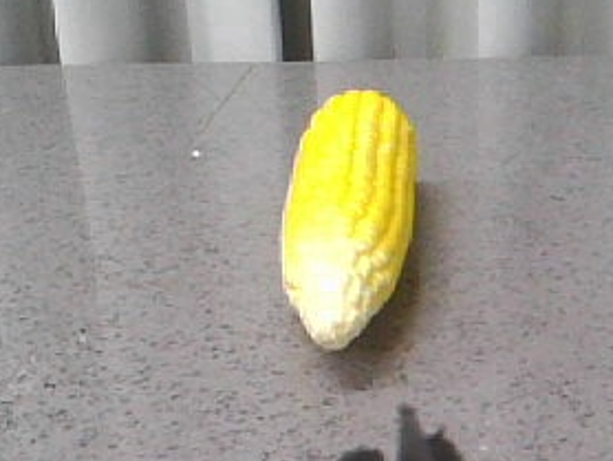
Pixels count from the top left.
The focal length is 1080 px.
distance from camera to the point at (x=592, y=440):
12 inches
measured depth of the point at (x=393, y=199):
15 inches
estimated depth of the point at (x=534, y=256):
16 inches
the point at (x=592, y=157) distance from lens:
21 inches
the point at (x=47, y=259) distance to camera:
17 inches
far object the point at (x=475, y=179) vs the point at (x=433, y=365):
the point at (x=475, y=179)
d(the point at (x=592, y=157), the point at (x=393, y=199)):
7 inches
